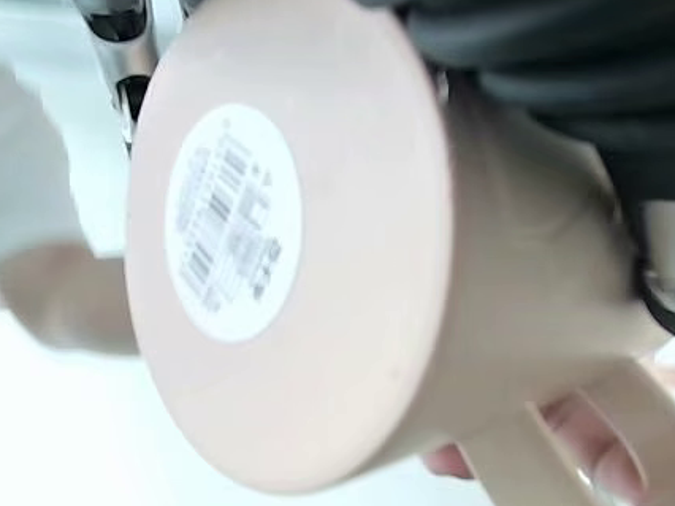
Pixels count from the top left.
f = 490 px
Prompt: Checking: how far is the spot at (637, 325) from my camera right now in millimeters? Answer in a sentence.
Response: That's 99 mm.

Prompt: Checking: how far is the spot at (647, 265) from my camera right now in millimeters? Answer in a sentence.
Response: That's 82 mm.

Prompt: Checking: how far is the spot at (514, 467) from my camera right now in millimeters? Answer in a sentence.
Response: That's 94 mm.

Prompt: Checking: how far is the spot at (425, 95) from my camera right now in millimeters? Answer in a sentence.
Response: That's 57 mm.

